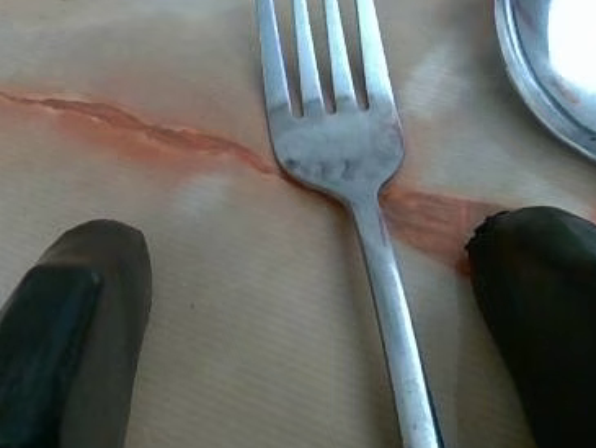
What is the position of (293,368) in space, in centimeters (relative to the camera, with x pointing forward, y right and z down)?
(9.6, -0.1, 2.1)

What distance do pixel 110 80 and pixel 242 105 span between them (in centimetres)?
2.7

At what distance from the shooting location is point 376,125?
12.0cm

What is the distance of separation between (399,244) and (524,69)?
0.127 ft

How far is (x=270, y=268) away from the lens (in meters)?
0.105

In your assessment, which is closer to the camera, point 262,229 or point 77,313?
point 77,313

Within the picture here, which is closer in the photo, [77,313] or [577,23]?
[77,313]

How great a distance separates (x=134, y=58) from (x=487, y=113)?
2.71 inches

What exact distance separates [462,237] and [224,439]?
5.0 cm

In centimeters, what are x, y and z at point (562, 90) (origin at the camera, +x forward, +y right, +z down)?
(11.5, 4.4, -2.2)

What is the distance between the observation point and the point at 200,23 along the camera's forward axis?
0.444ft

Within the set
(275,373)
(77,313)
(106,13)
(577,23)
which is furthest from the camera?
(106,13)

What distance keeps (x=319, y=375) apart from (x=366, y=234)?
0.081 feet

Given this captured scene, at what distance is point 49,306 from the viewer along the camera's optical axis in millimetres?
67

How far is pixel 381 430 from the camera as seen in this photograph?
9.2cm

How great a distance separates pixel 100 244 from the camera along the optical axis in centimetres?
8.7

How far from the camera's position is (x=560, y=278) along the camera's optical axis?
83 millimetres

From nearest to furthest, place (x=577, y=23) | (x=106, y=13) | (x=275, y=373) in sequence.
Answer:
(x=275, y=373)
(x=577, y=23)
(x=106, y=13)

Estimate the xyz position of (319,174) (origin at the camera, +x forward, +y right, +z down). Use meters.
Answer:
(0.113, 0.003, -0.008)

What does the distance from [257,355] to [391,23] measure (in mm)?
77

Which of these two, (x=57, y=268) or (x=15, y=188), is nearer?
(x=57, y=268)

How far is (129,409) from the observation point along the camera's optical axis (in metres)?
0.089

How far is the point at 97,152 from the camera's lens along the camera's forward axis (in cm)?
11.6
